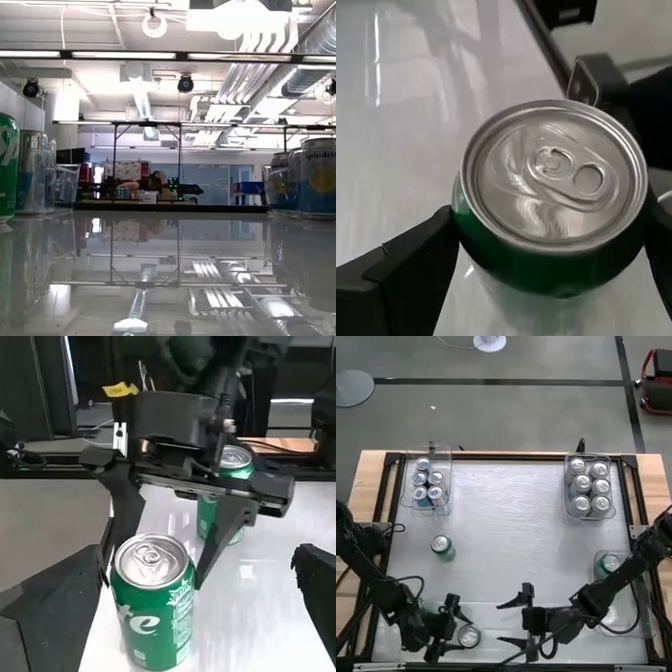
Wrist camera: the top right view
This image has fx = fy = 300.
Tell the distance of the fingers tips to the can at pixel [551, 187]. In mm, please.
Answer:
Approx. 25 mm.
